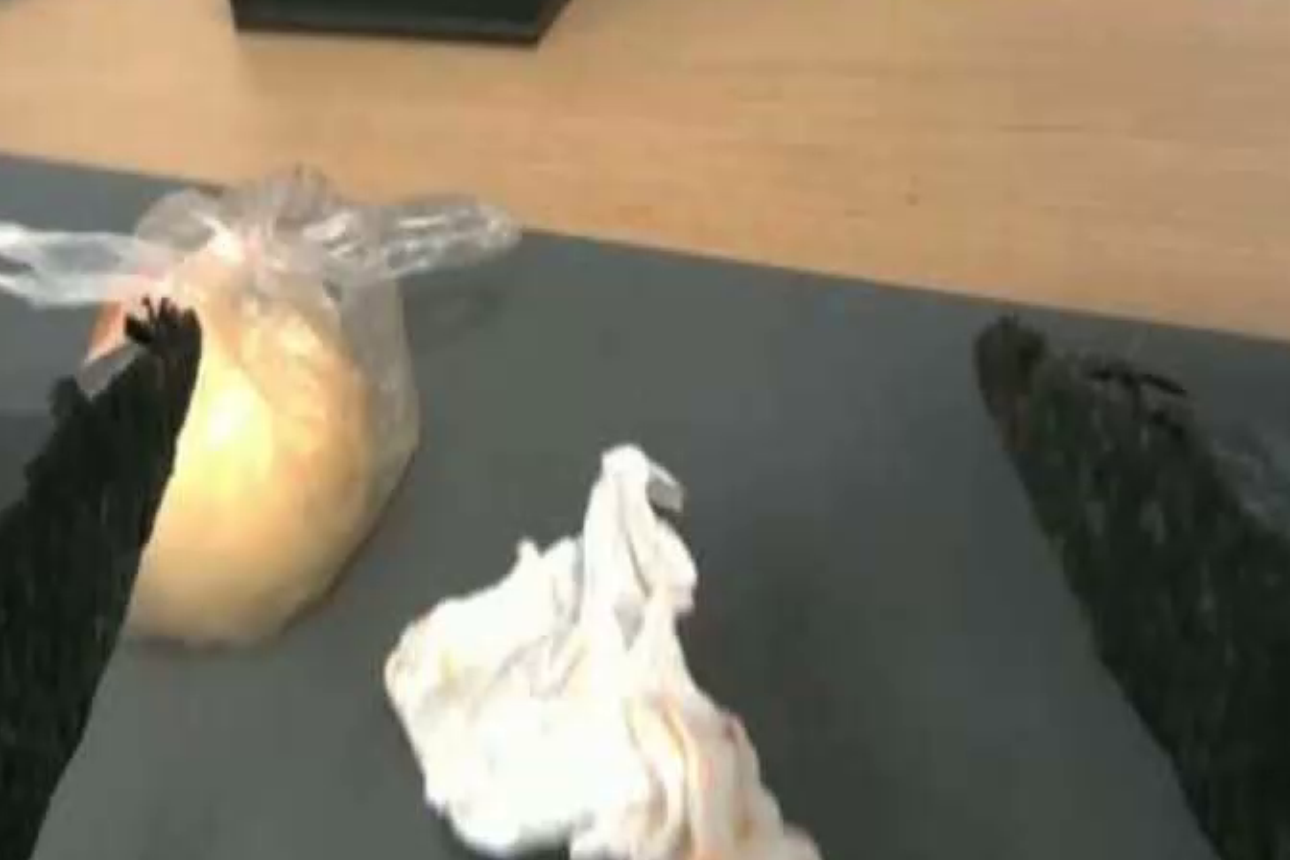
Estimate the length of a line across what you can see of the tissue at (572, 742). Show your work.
Real size ≈ 6.3 cm
Opposite edges: (427, 798), (707, 691)
Size in the image = √((707 − 427)² + (798 − 691)²) = 300 px
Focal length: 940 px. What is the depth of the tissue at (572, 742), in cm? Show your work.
Depth = focal length × real size ÷ size in the image = 940 × 6.3 ÷ 300 = 19.7 cm
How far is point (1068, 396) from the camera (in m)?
0.11
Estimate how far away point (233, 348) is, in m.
0.23
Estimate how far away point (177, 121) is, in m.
0.49
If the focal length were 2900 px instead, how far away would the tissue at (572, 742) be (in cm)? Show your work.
Depth = focal length × real size ÷ size in the image = 2900 × 6.3 ÷ 300 = 60.9 cm
